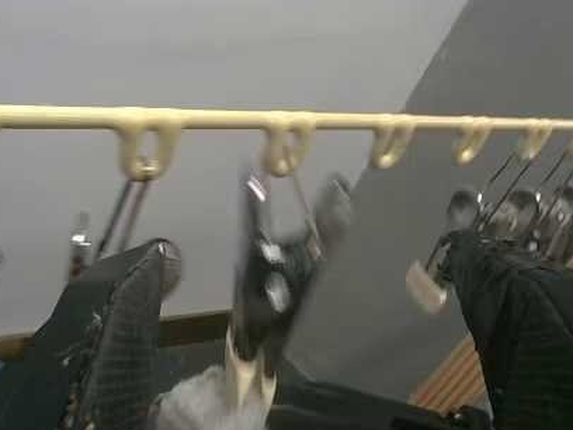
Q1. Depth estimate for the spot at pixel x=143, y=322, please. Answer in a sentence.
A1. The distance from the camera to the spot at pixel x=143, y=322 is 9 cm.

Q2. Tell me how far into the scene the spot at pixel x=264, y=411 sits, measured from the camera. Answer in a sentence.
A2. The camera is separated from the spot at pixel x=264, y=411 by 12 cm.

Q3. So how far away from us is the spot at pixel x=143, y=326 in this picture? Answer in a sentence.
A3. From the lens, the spot at pixel x=143, y=326 is about 9 cm away.

